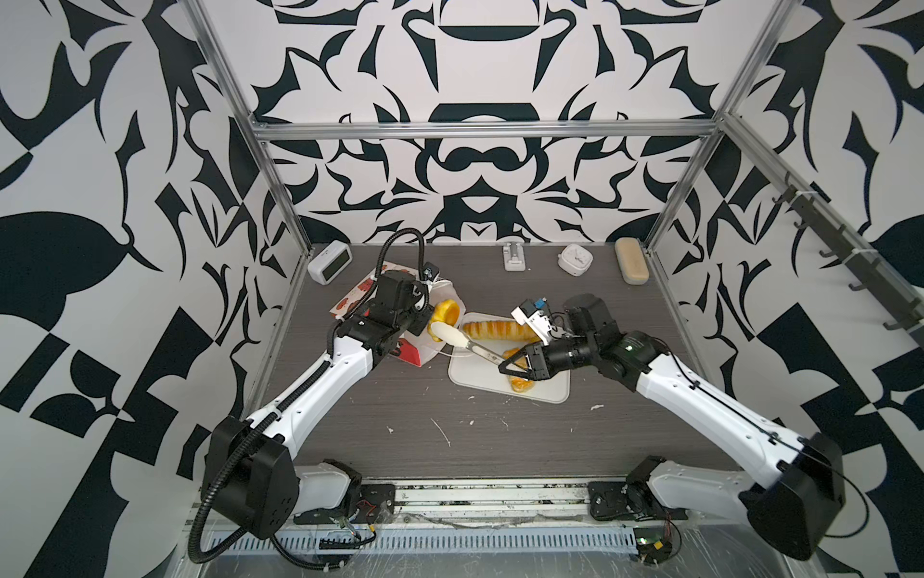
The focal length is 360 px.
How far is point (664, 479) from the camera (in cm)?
61.5
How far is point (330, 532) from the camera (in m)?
0.723
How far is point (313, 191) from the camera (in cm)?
111.4
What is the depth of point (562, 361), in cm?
63.7
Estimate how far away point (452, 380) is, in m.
0.918
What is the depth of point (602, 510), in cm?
73.8
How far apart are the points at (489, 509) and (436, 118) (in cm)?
90.7
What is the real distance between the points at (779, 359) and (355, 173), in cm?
113.5
